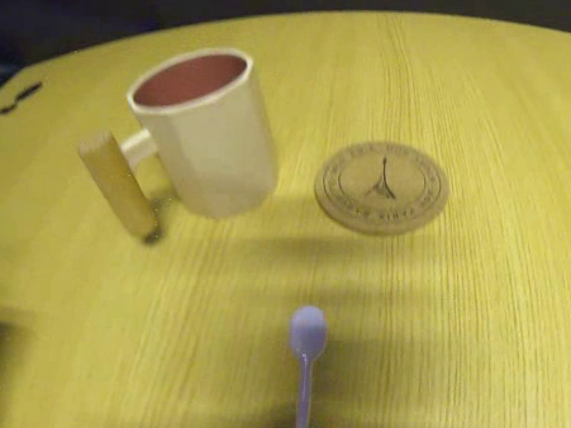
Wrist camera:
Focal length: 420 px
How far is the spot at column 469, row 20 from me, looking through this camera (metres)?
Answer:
0.441 metres.
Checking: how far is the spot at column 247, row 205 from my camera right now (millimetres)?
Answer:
267 millimetres.
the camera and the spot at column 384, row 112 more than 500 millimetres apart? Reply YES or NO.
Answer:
NO.
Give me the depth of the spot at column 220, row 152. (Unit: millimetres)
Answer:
226 millimetres.
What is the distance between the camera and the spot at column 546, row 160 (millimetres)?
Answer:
262 millimetres.
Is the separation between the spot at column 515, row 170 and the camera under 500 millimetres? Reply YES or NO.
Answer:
YES.
